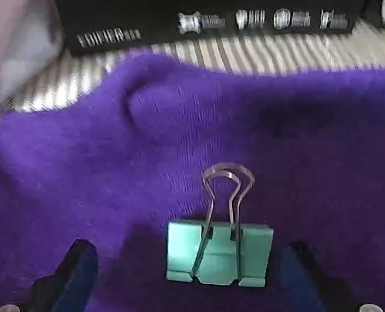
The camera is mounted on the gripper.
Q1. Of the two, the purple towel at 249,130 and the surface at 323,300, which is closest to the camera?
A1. The surface at 323,300.

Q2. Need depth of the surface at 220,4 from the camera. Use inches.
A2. 7.6 in.

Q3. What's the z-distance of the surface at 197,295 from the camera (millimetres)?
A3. 131 mm.

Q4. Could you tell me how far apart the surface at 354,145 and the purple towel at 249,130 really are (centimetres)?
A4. 6.1 cm.

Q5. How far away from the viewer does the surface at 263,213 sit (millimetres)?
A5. 149 mm.

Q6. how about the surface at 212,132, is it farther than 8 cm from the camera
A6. Yes.

